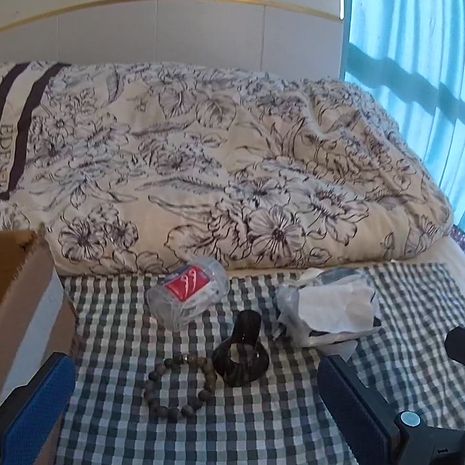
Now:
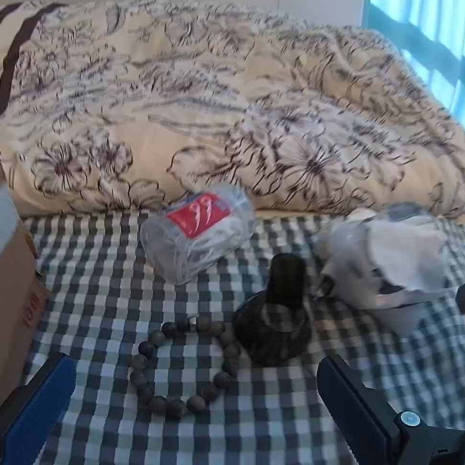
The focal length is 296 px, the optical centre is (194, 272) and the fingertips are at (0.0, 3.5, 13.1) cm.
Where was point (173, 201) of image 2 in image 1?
[169, 266]
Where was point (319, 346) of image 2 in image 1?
[273, 372]
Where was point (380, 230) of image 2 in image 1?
[308, 294]
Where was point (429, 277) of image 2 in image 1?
[359, 321]
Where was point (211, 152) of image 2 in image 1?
[197, 228]
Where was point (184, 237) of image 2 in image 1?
[177, 300]
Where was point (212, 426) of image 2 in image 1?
[198, 425]
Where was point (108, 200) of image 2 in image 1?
[120, 266]
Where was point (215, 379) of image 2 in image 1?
[199, 395]
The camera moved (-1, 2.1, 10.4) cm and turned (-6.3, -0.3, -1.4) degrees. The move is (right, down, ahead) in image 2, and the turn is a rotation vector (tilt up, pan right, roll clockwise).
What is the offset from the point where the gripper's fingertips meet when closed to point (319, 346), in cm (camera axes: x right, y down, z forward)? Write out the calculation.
Same point in image 1: (273, 372)
Lens distortion: too large to triangulate
Depth by eye ≈ 20.5 cm
Right of the camera ≈ 9.4 cm
Down from the camera ≈ 5.6 cm
Offset = (right, down, depth) − fingertips = (9.4, 5.6, 20.5) − (0.0, 3.5, 13.1) = (9.4, 2.1, 7.4) cm
Is that point where the fingertips would close? no
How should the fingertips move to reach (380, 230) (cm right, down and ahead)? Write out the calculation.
Same point in image 1: (308, 294)
Lens distortion: too large to triangulate
Depth by eye ≈ 16.0 cm
Right of the camera ≈ 11.8 cm
Down from the camera ≈ -2.7 cm
Offset = (right, down, depth) − fingertips = (11.8, -2.7, 16.0) − (0.0, 3.5, 13.1) = (11.8, -6.2, 2.9) cm
Is that point where the fingertips would close? no
